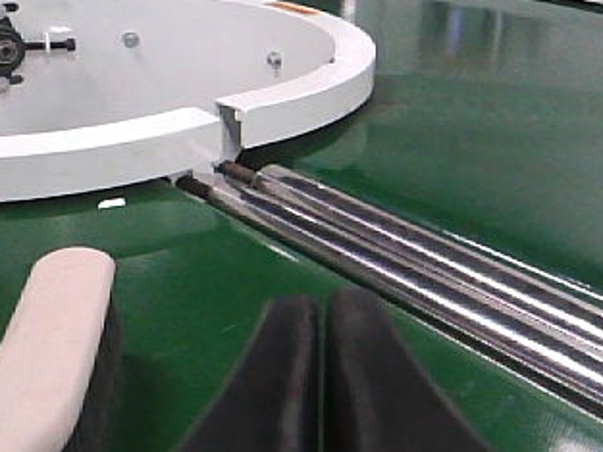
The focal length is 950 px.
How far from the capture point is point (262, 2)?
3.564 feet

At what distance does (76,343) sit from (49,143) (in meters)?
0.287

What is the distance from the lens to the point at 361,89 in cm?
82.2

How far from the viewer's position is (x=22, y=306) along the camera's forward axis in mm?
409

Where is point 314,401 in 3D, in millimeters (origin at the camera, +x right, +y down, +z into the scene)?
(1, 18, 103)

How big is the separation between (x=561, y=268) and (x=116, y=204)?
288mm

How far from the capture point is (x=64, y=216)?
0.619 metres

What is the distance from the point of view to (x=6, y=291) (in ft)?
1.738

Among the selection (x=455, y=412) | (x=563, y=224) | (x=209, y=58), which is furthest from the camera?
(x=209, y=58)

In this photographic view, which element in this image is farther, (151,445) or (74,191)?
(74,191)

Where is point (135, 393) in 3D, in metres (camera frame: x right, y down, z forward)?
(-0.075, 0.076, 0.448)

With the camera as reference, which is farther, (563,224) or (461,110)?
(461,110)

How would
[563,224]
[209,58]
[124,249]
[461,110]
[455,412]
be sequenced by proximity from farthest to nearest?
1. [209,58]
2. [461,110]
3. [563,224]
4. [124,249]
5. [455,412]

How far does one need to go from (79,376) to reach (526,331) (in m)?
0.242

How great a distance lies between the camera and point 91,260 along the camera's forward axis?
1.439 feet

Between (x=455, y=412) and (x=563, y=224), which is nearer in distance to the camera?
(x=455, y=412)

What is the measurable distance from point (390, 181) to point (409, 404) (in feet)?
2.014

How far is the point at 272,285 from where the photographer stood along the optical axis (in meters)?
0.543

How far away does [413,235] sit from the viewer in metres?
0.607

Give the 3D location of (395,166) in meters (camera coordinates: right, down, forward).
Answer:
(0.072, -0.046, 0.727)

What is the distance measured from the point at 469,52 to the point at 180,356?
2.260 ft

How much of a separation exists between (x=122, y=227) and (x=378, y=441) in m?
0.535

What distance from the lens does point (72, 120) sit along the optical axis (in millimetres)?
1162
